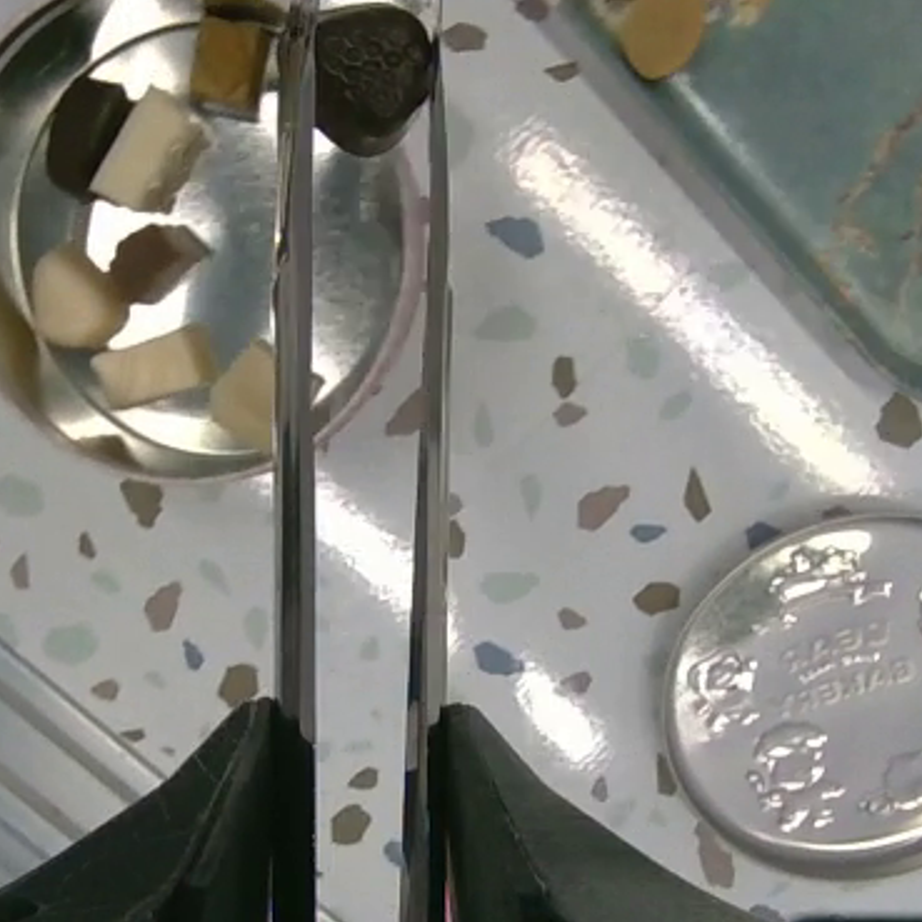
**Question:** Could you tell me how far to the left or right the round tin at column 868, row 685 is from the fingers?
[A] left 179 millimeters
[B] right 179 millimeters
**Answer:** [B]

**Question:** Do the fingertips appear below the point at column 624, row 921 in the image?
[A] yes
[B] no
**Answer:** [B]

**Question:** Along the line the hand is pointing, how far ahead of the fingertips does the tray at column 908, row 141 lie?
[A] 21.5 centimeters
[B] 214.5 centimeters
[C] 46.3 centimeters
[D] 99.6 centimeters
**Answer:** [A]

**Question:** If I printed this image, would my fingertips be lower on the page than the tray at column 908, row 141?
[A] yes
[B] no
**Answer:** [A]

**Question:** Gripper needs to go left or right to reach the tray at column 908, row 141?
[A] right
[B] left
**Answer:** [A]

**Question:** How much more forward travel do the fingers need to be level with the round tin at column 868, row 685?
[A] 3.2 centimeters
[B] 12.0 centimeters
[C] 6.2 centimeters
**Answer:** [B]

